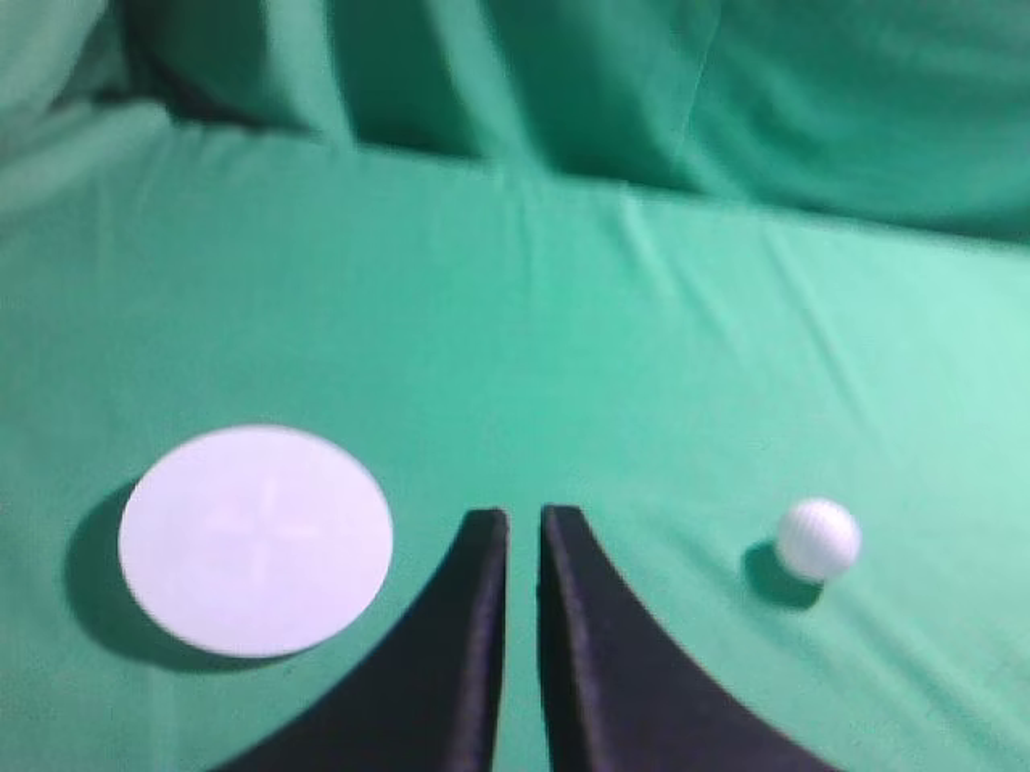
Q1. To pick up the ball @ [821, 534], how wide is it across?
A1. ~4.3 cm

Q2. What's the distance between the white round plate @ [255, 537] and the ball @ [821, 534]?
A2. ~27.3 cm

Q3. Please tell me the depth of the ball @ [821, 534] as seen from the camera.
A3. ~39.5 cm

